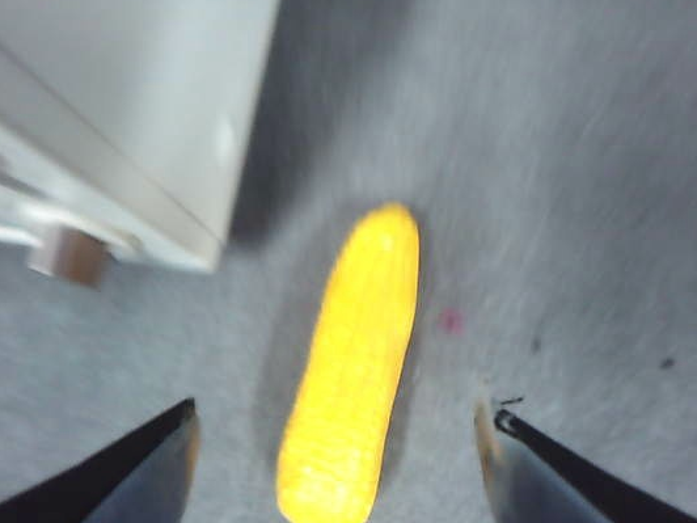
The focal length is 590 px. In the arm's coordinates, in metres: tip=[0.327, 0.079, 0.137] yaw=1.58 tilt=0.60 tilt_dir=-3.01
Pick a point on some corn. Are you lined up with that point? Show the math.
Corn: pixel (350, 361)
Going straight down, the gripper lands at: (357, 422)
Offset right in the picture ≈ -0.003 m
Offset up in the picture ≈ 0.023 m
Picture right, in the arm's axes = (cos(yaw), sin(yaw)) = (cos(1.58), sin(1.58)) = (-0.009, 1.000)
Picture up, in the arm's axes = (-sin(yaw), cos(yaw)) = (-1.000, -0.009)
Move = offset right · picture right + offset up · picture up = -0.003 · (-0.009, 1.000) + 0.023 · (-1.000, -0.009) = (-0.023, -0.003) m
Target = tip + move = (0.327, 0.079) + (-0.023, -0.003) = (0.304, 0.076) m
Distance to move = √((-0.023)² + (-0.003)²) = 0.023 m
Lined up (within 0.02 m)? 0.023 ≥ 0.02, so no
